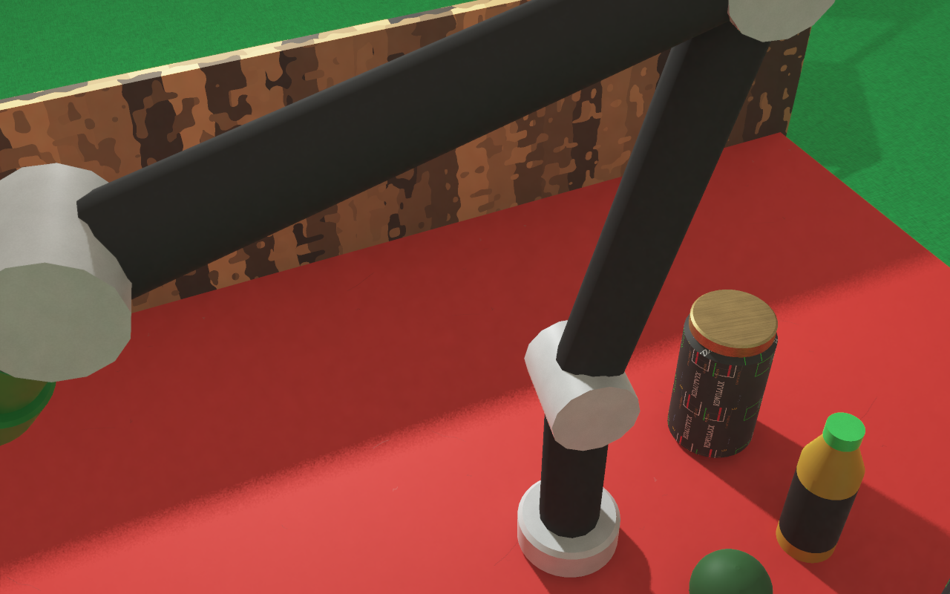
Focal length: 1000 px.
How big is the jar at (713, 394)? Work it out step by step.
Actual size ≈ 16.3 cm
Edge pixels: (698, 453), (742, 291)
Size in pixels = sqrt((742 - 698)^2 + (453 - 291)^2) = 168 px
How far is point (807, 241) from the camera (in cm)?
120.9
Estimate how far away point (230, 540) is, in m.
0.898
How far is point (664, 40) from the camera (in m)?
0.529
